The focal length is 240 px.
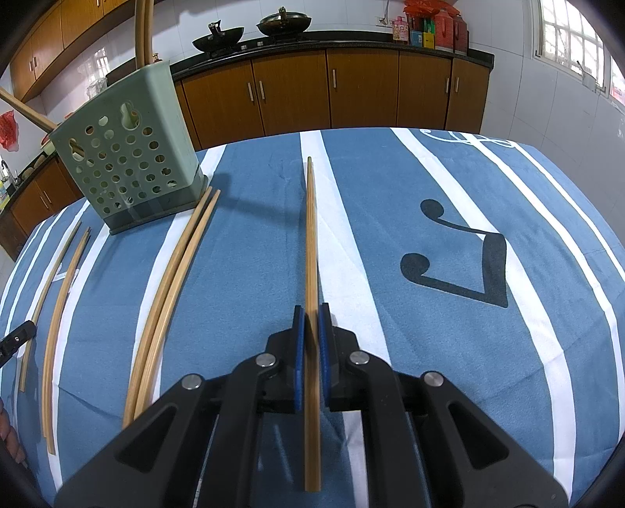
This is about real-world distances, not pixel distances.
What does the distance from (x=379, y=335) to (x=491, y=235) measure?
0.446 ft

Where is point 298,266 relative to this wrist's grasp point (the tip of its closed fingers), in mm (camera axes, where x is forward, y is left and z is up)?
(28, 10, 29)

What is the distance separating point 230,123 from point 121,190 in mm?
1196

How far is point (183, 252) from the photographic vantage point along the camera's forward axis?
0.174m

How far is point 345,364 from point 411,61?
1554mm

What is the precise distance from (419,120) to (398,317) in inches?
62.66

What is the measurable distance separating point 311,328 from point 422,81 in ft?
5.166

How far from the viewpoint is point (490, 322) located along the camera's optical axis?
115 mm

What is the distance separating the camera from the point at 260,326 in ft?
0.432

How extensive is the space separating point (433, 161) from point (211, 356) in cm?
29.0

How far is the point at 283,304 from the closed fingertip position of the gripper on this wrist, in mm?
22

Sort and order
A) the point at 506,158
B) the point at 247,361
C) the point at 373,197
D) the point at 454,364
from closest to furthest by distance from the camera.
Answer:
the point at 247,361
the point at 454,364
the point at 373,197
the point at 506,158

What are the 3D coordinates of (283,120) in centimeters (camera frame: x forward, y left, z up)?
(118.6, 15.9, 75.1)

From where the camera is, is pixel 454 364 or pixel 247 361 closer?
pixel 247 361

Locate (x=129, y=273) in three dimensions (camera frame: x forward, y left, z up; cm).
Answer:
(16.6, 15.9, -1.6)

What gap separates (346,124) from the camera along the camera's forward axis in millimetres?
1260

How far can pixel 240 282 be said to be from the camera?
15.3cm

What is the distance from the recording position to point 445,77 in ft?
3.338

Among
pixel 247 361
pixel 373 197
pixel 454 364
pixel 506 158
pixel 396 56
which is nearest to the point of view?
pixel 247 361

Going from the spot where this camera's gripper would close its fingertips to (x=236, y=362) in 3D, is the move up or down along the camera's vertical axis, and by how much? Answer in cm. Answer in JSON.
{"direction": "down", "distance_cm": 2.2}

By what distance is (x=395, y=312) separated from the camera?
0.425ft

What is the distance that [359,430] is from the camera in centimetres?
9.0

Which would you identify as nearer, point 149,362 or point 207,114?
point 149,362

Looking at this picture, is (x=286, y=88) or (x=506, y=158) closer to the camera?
(x=506, y=158)

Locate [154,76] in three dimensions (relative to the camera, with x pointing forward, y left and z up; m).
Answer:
(0.114, 0.120, 0.136)

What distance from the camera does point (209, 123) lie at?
1101mm

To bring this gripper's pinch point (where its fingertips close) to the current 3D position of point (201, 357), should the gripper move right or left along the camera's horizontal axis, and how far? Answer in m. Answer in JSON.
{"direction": "left", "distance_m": 0.065}
